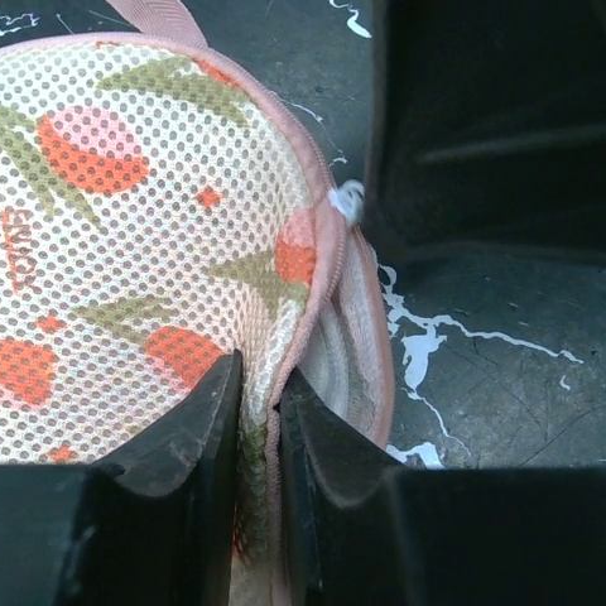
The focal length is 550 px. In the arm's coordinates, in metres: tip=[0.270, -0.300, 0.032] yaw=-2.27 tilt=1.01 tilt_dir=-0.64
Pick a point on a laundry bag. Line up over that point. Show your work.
Laundry bag: at (49, 215)
Going straight down, the gripper lands at: (258, 377)
Offset right in the image ≈ -0.052 m
Offset up in the image ≈ 0.042 m
Image right, in the arm's axes = (cos(yaw), sin(yaw)) = (cos(-2.27), sin(-2.27)) = (-0.644, -0.765)
Image up, in the arm's axes = (-sin(yaw), cos(yaw)) = (0.765, -0.644)
Move = offset right × image right + offset up × image up = -0.052 × (-0.644, -0.765) + 0.042 × (0.765, -0.644) = (0.066, 0.013) m
Goal = tip + move = (0.270, -0.300) + (0.066, 0.013) = (0.336, -0.287) m
Distance to move = √(0.066² + 0.013²) = 0.067 m
Lined up before moving (within 0.02 m)? 0.067 ≥ 0.02, so no
